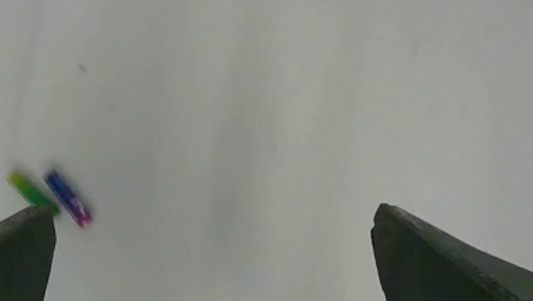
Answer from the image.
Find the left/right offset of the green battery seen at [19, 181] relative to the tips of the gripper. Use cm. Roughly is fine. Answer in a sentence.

To be in line with the green battery seen at [19, 181], the fingertips should slide 13 centimeters left.

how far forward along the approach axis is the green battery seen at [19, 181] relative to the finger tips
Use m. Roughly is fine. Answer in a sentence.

Depth-wise, along the approach, the green battery seen at [19, 181] lies in front of the fingers by 0.14 meters.

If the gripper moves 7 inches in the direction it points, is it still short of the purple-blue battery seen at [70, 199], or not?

no

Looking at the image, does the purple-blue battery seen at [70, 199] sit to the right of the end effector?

no

